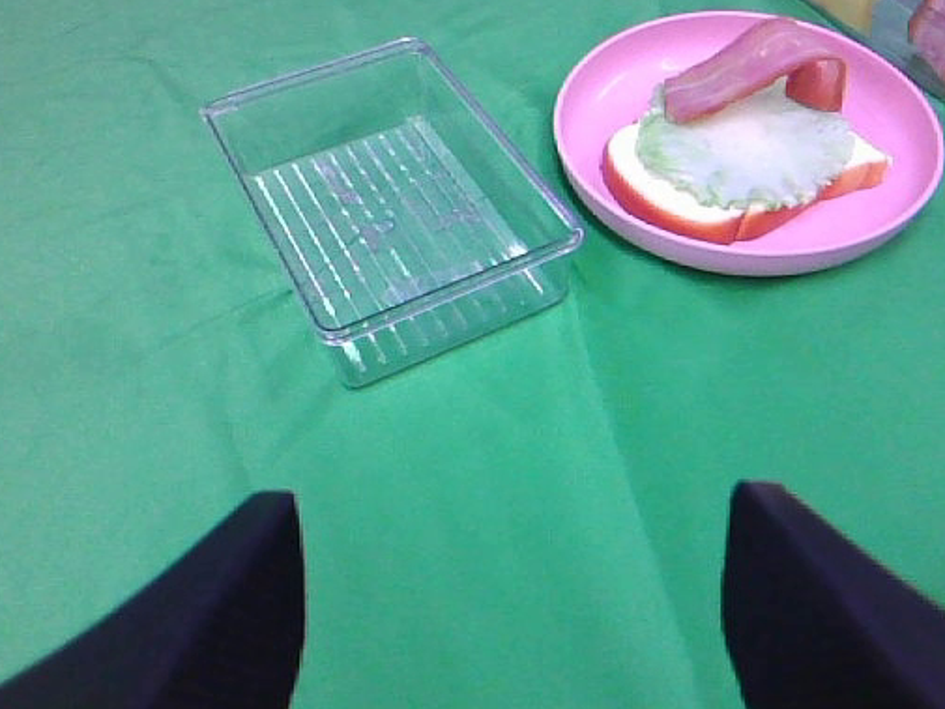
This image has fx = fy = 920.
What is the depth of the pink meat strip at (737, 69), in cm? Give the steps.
Physical size ≈ 8.7 cm
Edge pixels: (679, 74), (843, 60)
Size in pixels = √((843 − 679)² + (74 − 60)²) = 165 px
Distance = focal length × physical size ÷ size in pixels = 920 × 8.7 ÷ 165 = 48.5 cm
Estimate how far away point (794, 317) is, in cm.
46.1
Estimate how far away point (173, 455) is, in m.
0.42
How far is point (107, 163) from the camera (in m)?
0.55
